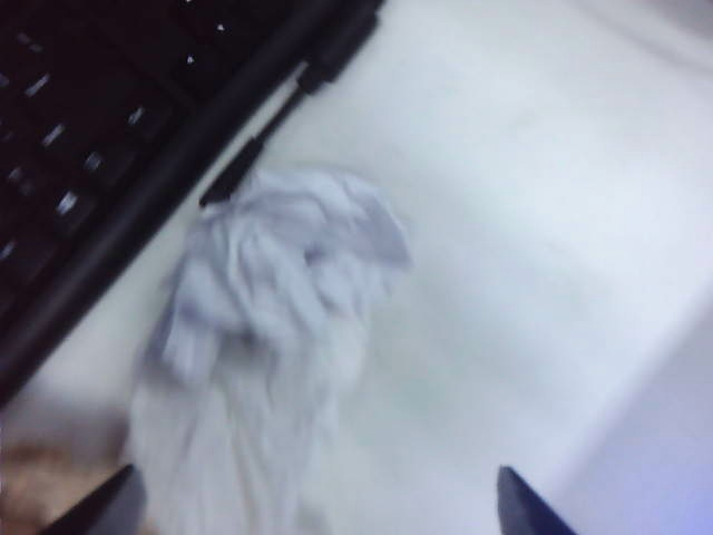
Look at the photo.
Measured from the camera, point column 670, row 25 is 21.7 cm away.
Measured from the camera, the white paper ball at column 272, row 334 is 20.1 cm away.
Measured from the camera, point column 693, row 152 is 20.7 cm away.
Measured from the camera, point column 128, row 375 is 20.0 cm away.
